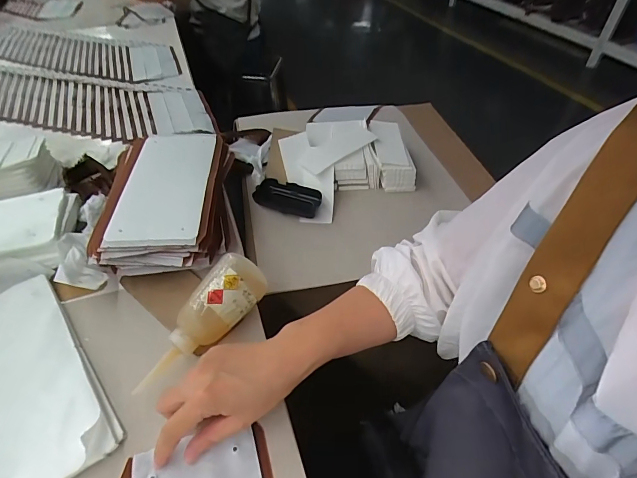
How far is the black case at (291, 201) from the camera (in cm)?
63.4
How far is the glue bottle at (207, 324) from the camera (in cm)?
42.4
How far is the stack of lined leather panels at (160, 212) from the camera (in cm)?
55.9
